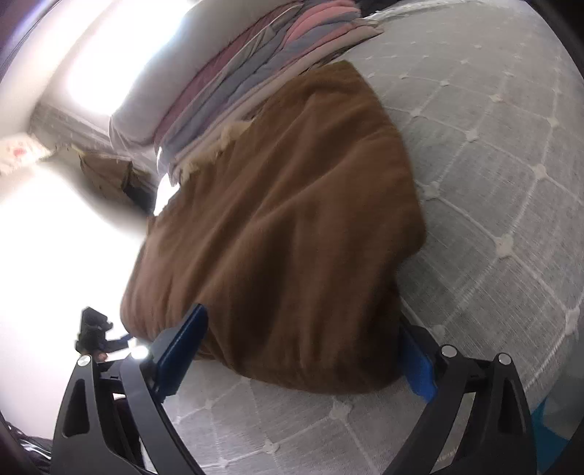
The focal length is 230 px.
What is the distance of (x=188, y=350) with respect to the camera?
8.8 centimetres

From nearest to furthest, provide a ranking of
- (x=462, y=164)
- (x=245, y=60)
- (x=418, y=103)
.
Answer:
(x=462, y=164) → (x=418, y=103) → (x=245, y=60)

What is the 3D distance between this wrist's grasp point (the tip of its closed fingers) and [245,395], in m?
0.126

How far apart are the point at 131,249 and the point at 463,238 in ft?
7.577

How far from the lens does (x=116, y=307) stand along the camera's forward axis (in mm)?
1272

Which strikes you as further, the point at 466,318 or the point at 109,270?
the point at 109,270

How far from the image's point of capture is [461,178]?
12.9 centimetres

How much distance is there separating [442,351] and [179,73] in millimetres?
794

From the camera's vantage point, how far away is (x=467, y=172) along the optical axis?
12.6cm

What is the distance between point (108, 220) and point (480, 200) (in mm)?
2418

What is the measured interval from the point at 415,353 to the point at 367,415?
0.236 feet

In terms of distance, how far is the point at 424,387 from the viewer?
6.2 centimetres

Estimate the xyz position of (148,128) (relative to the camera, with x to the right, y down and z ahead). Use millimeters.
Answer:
(-506, -405, 583)

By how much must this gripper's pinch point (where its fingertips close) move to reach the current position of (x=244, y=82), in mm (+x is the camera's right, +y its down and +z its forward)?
(-149, -524, 408)

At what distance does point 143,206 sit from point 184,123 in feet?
5.971

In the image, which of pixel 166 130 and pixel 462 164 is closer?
pixel 462 164

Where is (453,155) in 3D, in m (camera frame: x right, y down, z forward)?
(0.132, -0.073, 0.138)

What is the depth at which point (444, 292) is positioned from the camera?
0.114m

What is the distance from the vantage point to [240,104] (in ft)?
1.901

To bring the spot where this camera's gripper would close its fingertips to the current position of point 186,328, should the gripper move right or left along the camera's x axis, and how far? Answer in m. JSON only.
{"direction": "left", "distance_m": 0.051}

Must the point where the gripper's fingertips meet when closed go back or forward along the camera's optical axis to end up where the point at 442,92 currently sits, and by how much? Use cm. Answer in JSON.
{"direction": "forward", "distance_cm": 3.6}

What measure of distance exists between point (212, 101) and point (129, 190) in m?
1.871

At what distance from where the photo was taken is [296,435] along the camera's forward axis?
12.4 centimetres

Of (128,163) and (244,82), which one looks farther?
(128,163)

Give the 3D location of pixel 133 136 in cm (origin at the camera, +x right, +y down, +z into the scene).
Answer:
(-57.0, -38.4, 57.8)

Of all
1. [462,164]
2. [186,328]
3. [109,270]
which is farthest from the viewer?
[109,270]

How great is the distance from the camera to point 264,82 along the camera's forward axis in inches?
20.85
